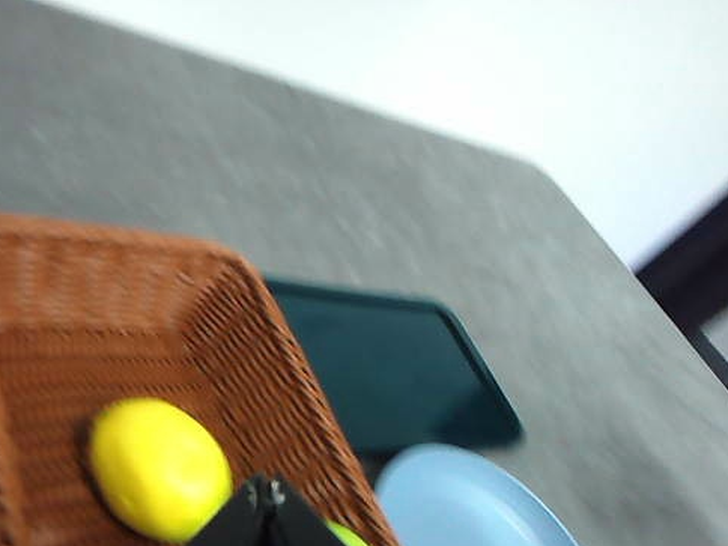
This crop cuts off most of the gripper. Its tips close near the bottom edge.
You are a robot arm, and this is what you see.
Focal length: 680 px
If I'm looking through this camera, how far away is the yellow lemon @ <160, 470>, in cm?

30.6 centimetres

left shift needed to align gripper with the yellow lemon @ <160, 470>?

yep

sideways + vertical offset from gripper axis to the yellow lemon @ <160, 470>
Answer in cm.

4.8 centimetres to the left, then 8.2 centimetres down

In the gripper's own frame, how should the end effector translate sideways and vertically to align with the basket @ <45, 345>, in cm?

12.4 centimetres to the left, then 5.5 centimetres down

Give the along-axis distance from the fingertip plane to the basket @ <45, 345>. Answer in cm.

25.7 centimetres

